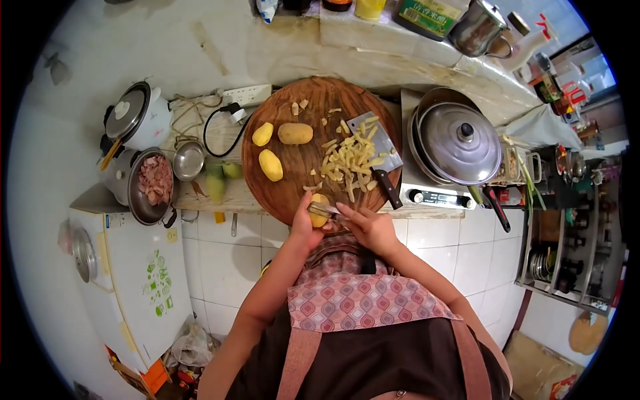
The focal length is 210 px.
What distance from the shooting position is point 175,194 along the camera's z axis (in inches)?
23.41

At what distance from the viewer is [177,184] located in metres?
0.609

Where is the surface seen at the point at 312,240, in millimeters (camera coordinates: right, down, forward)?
(-19, 88, 420)

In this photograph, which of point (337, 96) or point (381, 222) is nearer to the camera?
point (381, 222)

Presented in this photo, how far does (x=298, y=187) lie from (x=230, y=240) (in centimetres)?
97.2

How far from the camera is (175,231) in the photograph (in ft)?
3.635

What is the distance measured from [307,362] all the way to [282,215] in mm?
427

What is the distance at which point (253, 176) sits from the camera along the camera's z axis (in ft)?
1.828

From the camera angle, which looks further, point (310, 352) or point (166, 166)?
point (166, 166)

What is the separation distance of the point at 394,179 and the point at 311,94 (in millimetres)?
350

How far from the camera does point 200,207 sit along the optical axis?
0.613m

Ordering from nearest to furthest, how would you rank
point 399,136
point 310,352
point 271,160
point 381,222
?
point 310,352
point 381,222
point 271,160
point 399,136

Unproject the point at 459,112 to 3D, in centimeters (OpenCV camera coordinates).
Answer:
(44.3, -27.3, 50.4)

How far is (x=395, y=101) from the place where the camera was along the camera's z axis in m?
0.649

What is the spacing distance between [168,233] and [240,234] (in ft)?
1.668

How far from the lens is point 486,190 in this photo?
480 millimetres

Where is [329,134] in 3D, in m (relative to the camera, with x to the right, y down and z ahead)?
(0.024, -0.181, 0.569)

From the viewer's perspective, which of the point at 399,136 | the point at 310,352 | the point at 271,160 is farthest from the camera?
the point at 399,136

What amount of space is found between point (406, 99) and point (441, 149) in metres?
0.204

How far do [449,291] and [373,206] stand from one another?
31.0 centimetres

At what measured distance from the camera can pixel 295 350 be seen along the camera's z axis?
16.3 cm

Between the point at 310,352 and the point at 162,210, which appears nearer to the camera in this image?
the point at 310,352

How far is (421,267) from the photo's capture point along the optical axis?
37.4 centimetres
